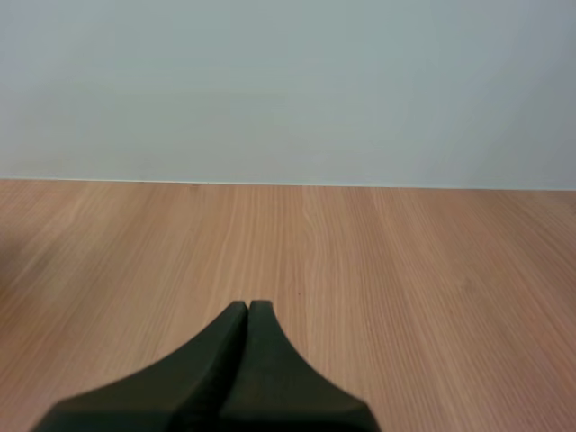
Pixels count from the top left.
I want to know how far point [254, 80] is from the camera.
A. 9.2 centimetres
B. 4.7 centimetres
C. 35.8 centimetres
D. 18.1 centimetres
C
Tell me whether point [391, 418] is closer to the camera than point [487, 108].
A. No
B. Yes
B
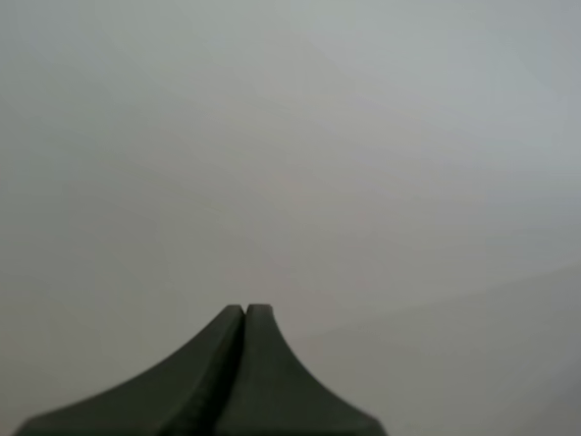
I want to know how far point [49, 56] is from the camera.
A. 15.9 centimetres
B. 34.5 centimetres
B
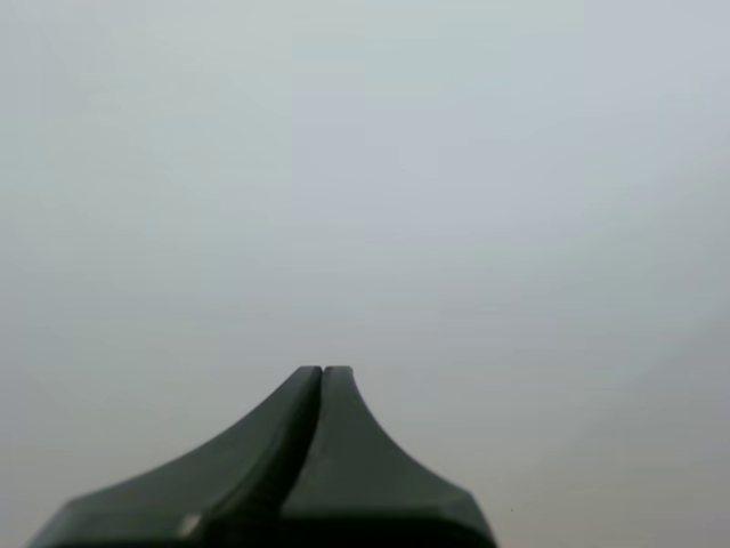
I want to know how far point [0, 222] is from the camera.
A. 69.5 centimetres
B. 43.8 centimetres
B
